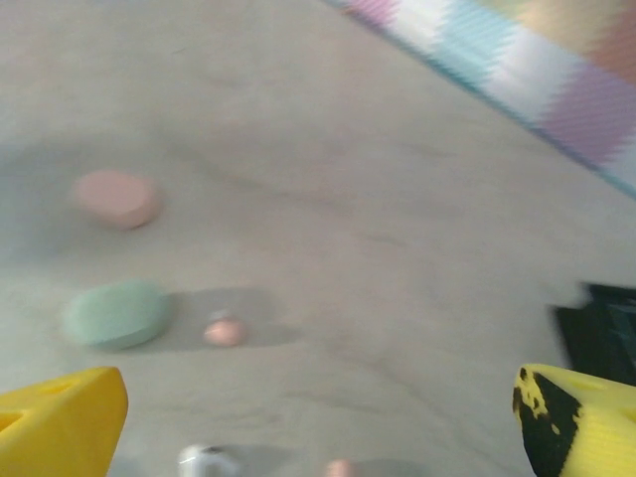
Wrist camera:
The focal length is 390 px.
From the fingertips, the distance to the pink earbud at 225,331 comes to 0.183 metres.
Relative to the jaws and in their own frame, the white earbud at 204,461 is 0.066 metres left, 0.144 metres down and 0.078 metres forward.
The horizontal offset in the image from the tool tip to the green case at 116,313 is 0.127 metres left.
Relative to my fingers, the pink case at 113,197 is on my left.
